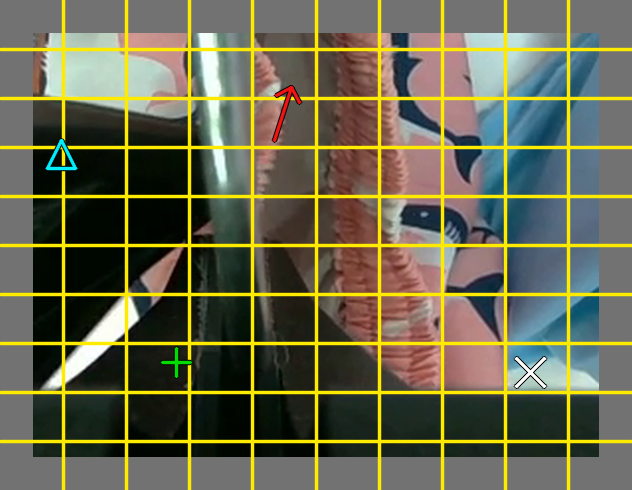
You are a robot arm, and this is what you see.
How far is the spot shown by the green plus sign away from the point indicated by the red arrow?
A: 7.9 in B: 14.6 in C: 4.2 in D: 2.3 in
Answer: C: 4.2 in
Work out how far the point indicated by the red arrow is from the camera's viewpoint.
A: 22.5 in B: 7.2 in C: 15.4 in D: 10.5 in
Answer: B: 7.2 in
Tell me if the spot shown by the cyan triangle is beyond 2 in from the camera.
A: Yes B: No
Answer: A: Yes
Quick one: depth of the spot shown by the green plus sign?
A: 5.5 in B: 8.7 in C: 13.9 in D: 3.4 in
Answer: D: 3.4 in
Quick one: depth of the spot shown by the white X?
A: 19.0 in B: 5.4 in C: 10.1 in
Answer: A: 19.0 in
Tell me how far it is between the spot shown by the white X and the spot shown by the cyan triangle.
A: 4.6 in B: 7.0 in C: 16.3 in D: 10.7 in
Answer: C: 16.3 in
